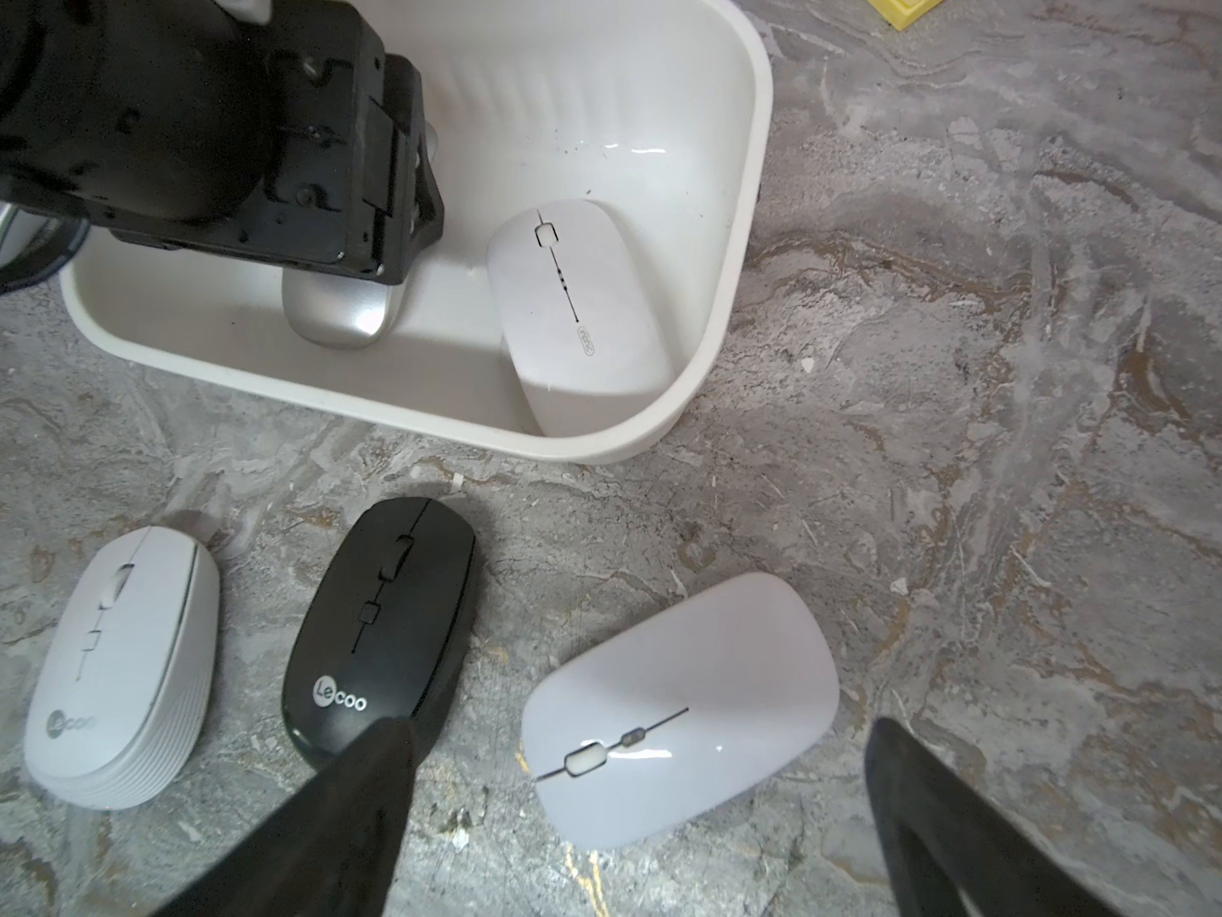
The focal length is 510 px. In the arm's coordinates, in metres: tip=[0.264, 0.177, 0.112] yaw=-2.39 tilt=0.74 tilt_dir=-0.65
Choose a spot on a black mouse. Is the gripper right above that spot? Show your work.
Black mouse: at (380, 644)
Spot straight below the gripper: (676, 681)
Error right in the picture ≈ -0.103 m
Error up in the picture ≈ 0.009 m
Picture right, in the arm's axes = (cos(yaw), sin(yaw)) = (cos(-2.39), sin(-2.39)) = (-0.731, -0.683)
Picture up, in the arm's axes = (-sin(yaw), cos(yaw)) = (0.683, -0.731)
Move = error right × picture right + error up × picture up = -0.103 × (-0.731, -0.683) + 0.009 × (0.683, -0.731) = (0.081, 0.064) m
New position = tip + move = (0.264, 0.177) + (0.081, 0.064) = (0.345, 0.241) m
Distance to move = √(0.081² + 0.064²) = 0.103 m
Lined up (within 0.02 m)? 0.103 ≥ 0.02, so no
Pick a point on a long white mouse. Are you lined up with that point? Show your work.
Long white mouse: at (584, 338)
Spot straight below the gripper: (676, 681)
Error right in the picture ≈ -0.033 m
Error up in the picture ≈ 0.111 m
Picture right, in the arm's axes = (cos(yaw), sin(yaw)) = (cos(-2.39), sin(-2.39)) = (-0.731, -0.683)
Picture up, in the arm's axes = (-sin(yaw), cos(yaw)) = (0.683, -0.731)
Move = error right × picture right + error up × picture up = -0.033 × (-0.731, -0.683) + 0.111 × (0.683, -0.731) = (0.100, -0.059) m
New position = tip + move = (0.264, 0.177) + (0.100, -0.059) = (0.364, 0.118) m
Distance to move = √(0.100² + (-0.059)²) = 0.116 m
Lined up (within 0.02 m)? 0.116 ≥ 0.02, so no
